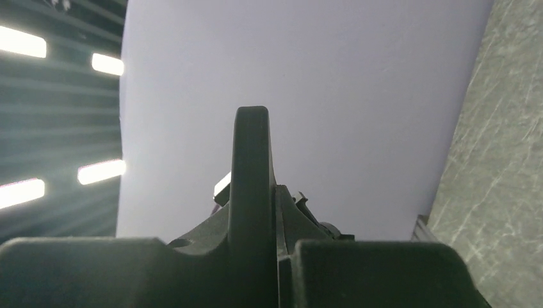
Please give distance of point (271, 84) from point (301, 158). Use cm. Roughly 20.7 cm
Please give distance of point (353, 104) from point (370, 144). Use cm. Roughly 10.9 cm
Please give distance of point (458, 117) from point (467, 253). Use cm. Roughly 32.4 cm
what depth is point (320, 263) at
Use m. Roughly 0.032 m
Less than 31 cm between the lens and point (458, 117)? No
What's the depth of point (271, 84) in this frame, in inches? Roughly 28.1 in
